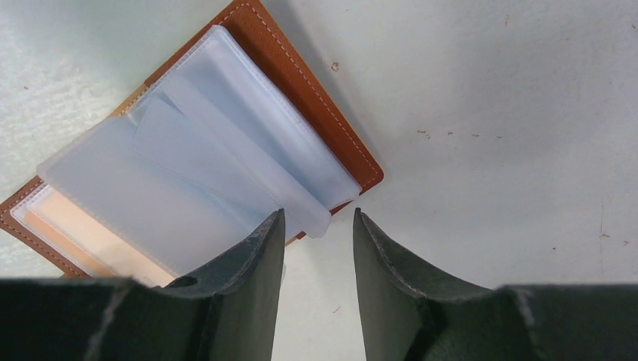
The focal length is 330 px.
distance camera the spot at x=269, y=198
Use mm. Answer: Maybe 167 mm.
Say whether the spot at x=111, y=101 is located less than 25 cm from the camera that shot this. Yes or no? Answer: Yes
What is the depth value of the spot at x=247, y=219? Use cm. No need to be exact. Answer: About 17 cm.
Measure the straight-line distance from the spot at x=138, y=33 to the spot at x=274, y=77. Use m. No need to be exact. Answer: It comes to 0.06 m.
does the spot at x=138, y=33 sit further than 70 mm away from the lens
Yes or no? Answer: Yes
